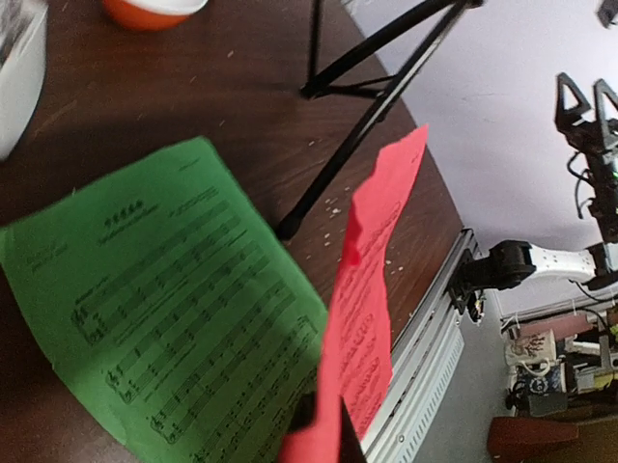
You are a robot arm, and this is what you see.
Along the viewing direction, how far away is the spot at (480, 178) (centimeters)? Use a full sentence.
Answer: The spot at (480, 178) is at a depth of 74 cm.
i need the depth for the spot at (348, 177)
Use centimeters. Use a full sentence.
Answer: The estimated depth of the spot at (348, 177) from the camera is 43 cm.
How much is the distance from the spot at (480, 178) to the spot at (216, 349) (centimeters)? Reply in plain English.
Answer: Straight-line distance, the spot at (480, 178) to the spot at (216, 349): 75 cm.
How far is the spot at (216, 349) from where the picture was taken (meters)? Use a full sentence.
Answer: The estimated depth of the spot at (216, 349) from the camera is 0.23 m.
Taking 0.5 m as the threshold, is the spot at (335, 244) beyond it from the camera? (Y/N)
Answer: N
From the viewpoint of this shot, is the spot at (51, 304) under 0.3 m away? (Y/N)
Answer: Y
